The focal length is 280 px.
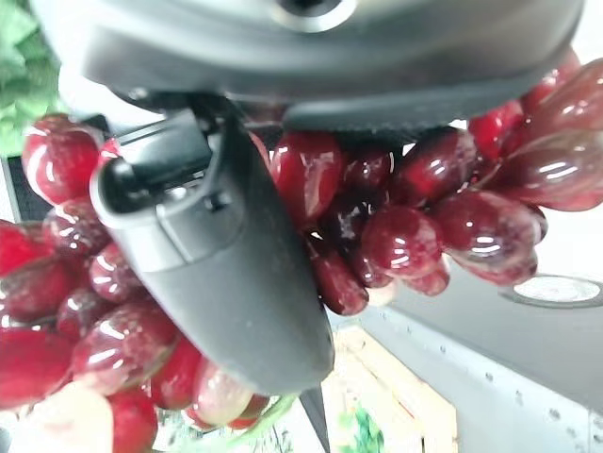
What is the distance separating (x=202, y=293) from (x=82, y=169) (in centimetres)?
7.0

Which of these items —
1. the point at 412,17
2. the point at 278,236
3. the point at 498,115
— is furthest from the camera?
the point at 498,115

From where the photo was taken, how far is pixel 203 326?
0.211 ft

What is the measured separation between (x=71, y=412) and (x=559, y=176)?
14.7cm

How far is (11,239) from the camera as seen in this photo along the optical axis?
9.5 centimetres

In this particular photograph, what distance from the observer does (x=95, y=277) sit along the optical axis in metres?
0.082

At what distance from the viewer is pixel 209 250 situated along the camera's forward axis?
55mm

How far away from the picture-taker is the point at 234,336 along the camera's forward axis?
0.222ft

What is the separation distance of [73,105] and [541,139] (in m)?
0.116

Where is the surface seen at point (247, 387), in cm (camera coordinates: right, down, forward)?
(-1.6, 4.4, 8.3)

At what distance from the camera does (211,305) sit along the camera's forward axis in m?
0.062

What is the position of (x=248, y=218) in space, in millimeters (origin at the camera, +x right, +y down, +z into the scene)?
(-11, -3, 57)

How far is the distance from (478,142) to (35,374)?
145mm

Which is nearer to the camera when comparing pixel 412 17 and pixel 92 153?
pixel 412 17

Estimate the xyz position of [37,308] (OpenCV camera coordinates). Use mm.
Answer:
(-77, 21, 82)

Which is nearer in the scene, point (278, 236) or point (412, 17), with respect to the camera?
point (412, 17)

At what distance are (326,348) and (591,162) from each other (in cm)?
9.1

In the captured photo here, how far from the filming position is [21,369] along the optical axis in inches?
2.81

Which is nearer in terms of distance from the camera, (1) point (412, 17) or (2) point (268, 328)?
(1) point (412, 17)

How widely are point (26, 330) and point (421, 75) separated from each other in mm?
118

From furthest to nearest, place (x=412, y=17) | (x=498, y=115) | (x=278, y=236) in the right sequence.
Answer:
(x=498, y=115), (x=278, y=236), (x=412, y=17)

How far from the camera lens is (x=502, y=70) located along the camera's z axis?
4.7 centimetres

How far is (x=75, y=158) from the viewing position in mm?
92
